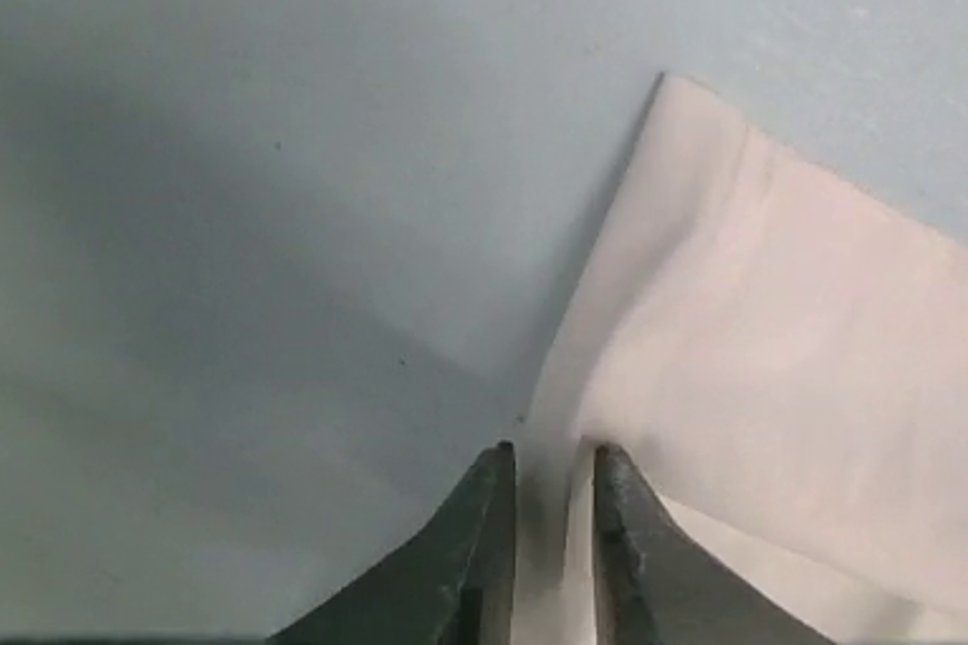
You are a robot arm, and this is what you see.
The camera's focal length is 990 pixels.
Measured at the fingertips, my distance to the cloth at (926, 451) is 65 mm.
